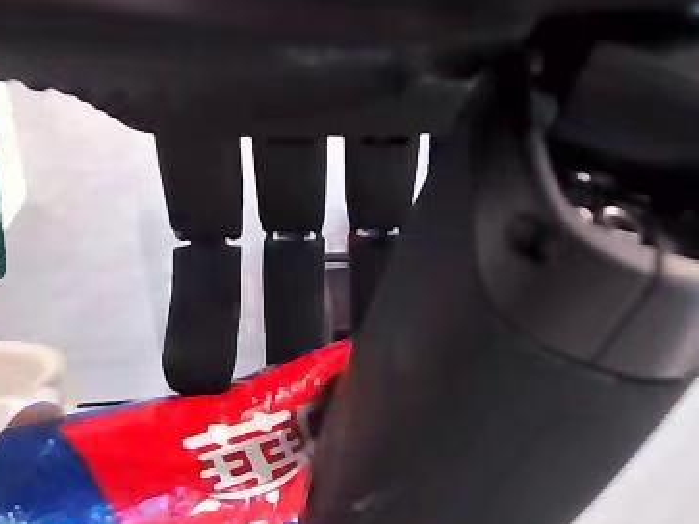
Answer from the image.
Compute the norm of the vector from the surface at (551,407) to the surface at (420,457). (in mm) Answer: 16 mm
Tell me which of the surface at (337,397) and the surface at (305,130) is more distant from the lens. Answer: the surface at (305,130)
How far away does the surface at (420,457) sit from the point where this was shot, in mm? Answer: 62 mm
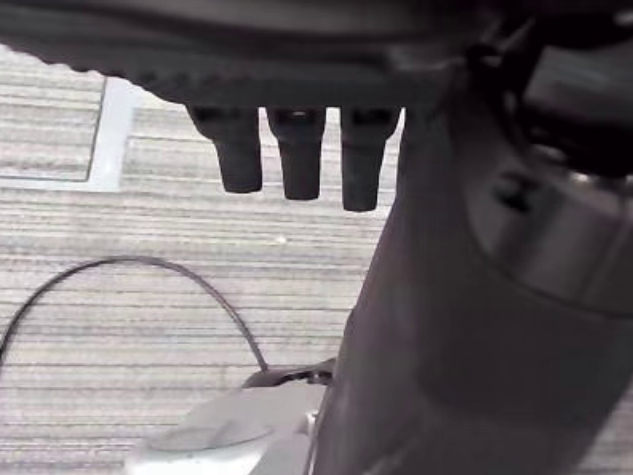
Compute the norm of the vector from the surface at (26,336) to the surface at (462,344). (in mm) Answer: 637 mm
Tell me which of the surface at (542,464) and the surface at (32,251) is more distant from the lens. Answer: the surface at (32,251)
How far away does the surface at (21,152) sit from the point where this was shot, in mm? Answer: 628 mm
